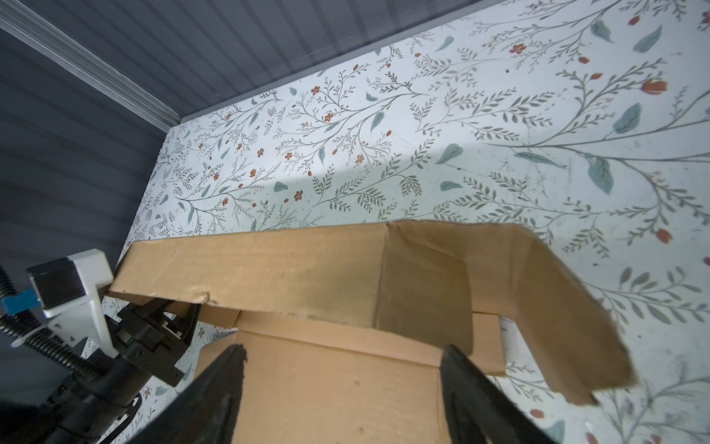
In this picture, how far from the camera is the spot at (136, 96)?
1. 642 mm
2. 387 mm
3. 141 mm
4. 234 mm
1
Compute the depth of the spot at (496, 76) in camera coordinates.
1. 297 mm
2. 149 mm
1
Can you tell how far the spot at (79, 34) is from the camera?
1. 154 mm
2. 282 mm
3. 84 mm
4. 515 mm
4
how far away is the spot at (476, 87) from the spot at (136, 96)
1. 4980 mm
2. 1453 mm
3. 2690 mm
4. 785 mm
4
